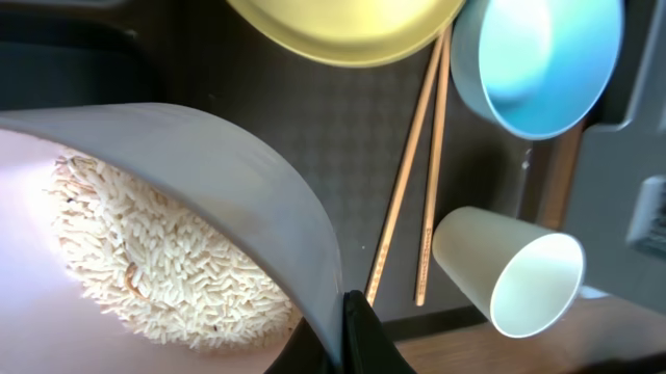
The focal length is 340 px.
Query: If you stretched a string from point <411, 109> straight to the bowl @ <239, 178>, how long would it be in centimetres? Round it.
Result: The distance is about 19 cm.
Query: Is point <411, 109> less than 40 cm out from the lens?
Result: yes
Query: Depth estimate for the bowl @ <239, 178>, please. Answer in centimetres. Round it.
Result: Depth: 8 cm.
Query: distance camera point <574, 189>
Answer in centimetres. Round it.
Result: It's roughly 32 cm from the lens.
